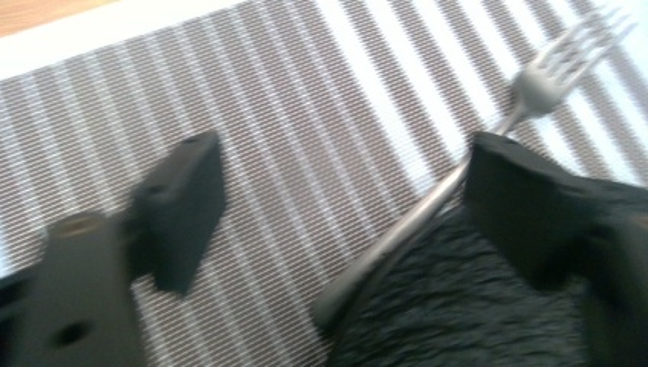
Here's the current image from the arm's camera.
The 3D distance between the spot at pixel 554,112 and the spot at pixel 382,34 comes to 88 millimeters.
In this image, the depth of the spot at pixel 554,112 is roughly 154 millimeters.
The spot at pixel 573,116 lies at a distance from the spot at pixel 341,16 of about 119 millimeters.
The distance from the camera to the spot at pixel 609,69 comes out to 164 millimeters.
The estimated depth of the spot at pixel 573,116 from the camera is 155 millimeters.
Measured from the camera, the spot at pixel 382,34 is 150 millimeters away.
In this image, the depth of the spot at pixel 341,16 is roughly 149 millimeters.
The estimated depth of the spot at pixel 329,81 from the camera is 141 millimeters.
